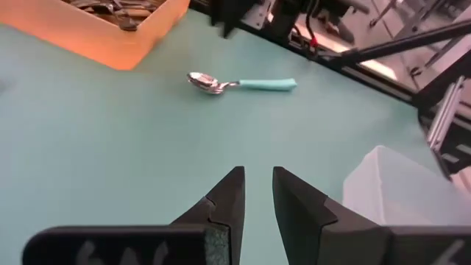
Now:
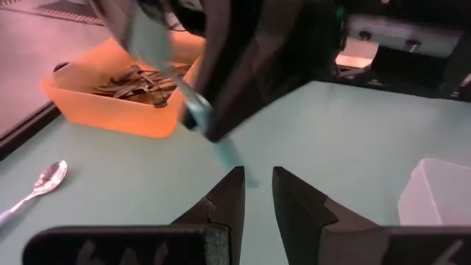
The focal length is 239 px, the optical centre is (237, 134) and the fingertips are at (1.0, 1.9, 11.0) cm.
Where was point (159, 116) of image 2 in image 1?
[126, 42]
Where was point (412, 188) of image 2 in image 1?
[361, 171]
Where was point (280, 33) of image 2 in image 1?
out of view
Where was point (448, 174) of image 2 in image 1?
[394, 163]
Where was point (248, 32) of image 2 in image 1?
out of view
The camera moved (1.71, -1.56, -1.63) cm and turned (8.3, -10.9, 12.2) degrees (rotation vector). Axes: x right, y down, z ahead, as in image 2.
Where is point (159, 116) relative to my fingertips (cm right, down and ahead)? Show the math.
Same point in image 1: (126, 42)
Lens distortion: small
With the camera's turn undone = (126, 42) rotated by (-8.3, 10.9, -12.2) degrees = (169, 103)
Shift in y = 103 − 116 = -13 px
Pixels from centre = 103 − 134 = -31 px
Depth = (focal length × move down − pixels from centre × move ahead) / shift = (239 × (-1.56) − (-31) × (-1.63)) / (-13) = (-372.84 − 50.53) / (-13) = -423.37 / (-13) = 32.6 cm
Right of the camera = (x − centre x) × depth / focal length = (159 − 237) × 32.6 / 239 = -10.6 cm
Down from the camera = (y − centre y) × depth / focal length = (116 − 134) × 32.6 / 239 = -2.5 cm
From the fingertips = (right, down, depth) − fingertips = (-10.6, -2.5, 32.6) − (1.0, 1.9, 11.0) = (-11.6, -4.4, 21.6) cm
Would the fingertips close on that exact spot? no
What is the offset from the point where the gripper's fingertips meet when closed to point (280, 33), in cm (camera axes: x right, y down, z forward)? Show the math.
Same point in image 1: out of view, so can't triangulate
Depth by eye ≈ 11.0 cm
Right of the camera = (x − centre x) × depth / focal length = (280 − 237) × 11.0 / 239 = 2.0 cm
Down from the camera = (y − centre y) × depth / focal length = (33 − 134) × 11.0 / 239 = -4.6 cm
From the fingertips = (right, down, depth) − fingertips = (2.0, -4.6, 11.0) − (1.0, 1.9, 11.0) = (1.0, -6.5, 0.0) cm
Would the fingertips close on that exact spot? no
